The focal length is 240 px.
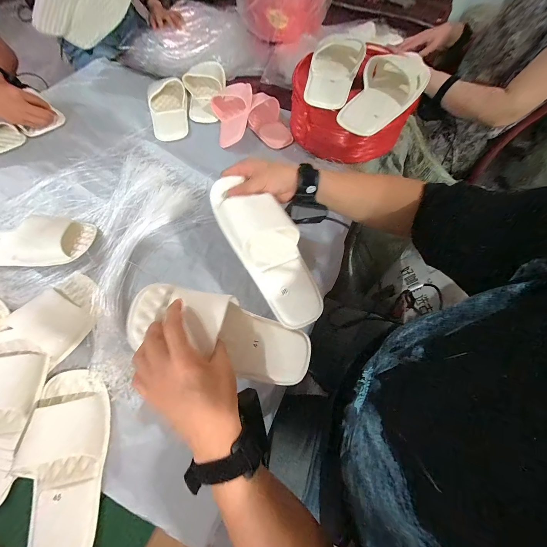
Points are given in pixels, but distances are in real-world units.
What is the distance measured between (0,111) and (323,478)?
1.042 meters

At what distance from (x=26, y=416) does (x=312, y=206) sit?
533mm

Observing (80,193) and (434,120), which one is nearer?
(80,193)

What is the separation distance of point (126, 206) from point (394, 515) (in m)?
0.636

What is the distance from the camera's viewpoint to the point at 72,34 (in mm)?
723

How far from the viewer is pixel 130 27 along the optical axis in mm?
918

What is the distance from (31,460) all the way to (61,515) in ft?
0.276

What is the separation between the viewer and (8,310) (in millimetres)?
409

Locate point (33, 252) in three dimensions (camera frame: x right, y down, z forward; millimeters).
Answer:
(-449, -40, 448)

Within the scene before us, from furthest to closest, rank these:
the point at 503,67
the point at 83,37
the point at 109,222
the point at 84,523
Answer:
1. the point at 83,37
2. the point at 503,67
3. the point at 109,222
4. the point at 84,523

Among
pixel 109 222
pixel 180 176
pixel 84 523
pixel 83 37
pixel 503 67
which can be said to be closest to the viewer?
pixel 84 523

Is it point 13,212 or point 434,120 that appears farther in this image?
point 434,120

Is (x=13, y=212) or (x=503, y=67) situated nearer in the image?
(x=13, y=212)

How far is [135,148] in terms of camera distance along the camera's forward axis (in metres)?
0.597

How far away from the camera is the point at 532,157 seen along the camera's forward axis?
1.279 meters

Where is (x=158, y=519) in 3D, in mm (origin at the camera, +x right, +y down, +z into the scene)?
(-151, 323, 314)

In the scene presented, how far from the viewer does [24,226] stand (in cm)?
46.5

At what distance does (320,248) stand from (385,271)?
0.319 metres

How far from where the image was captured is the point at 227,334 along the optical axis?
1.081ft

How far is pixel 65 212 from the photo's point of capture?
52.0cm

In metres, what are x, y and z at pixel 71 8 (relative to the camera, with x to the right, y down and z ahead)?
(-0.565, -0.743, 0.671)

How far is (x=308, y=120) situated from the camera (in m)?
0.552
